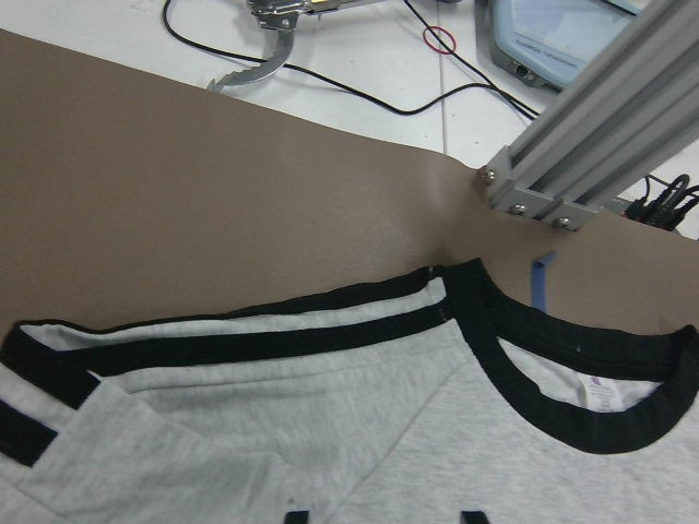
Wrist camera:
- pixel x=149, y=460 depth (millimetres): 186
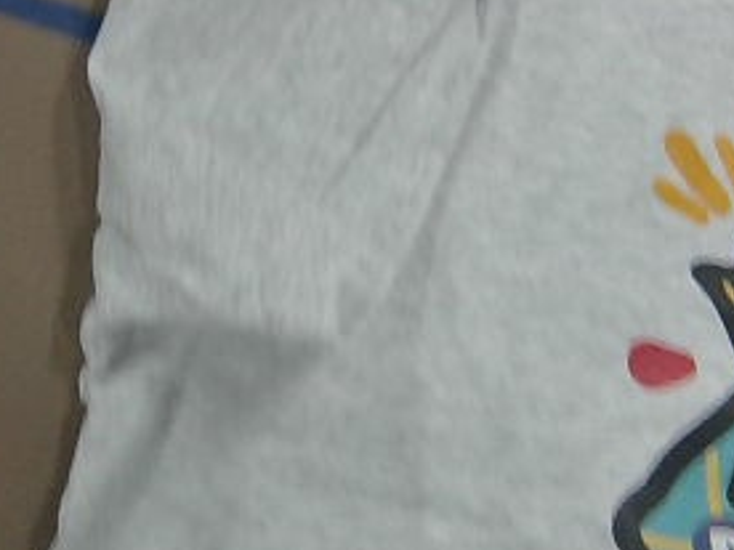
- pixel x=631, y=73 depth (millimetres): 423
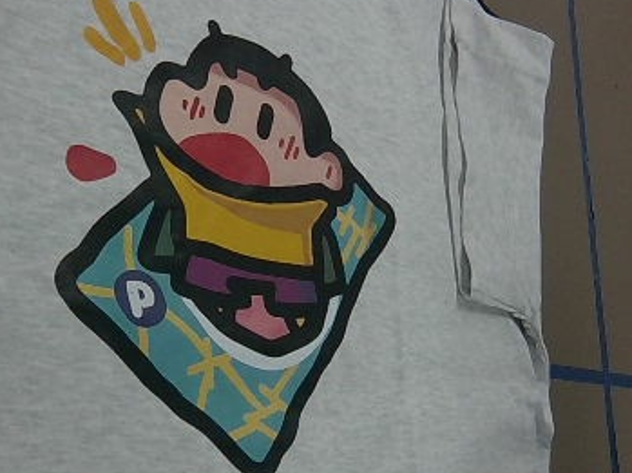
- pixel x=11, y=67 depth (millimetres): 326
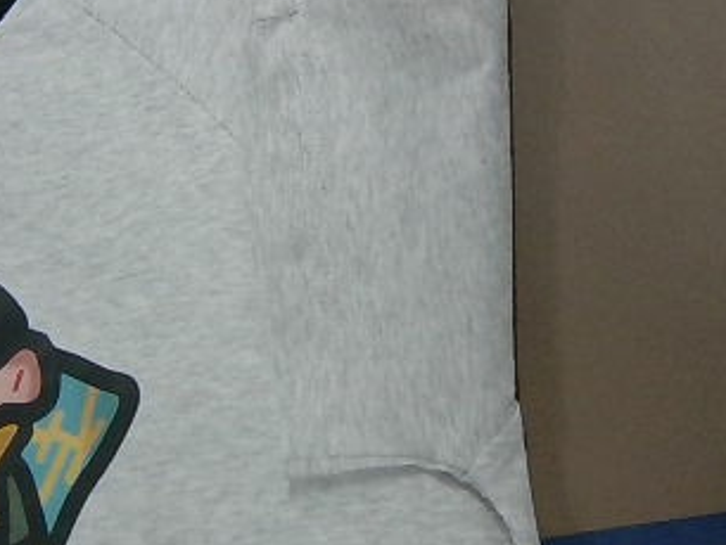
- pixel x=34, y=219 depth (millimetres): 459
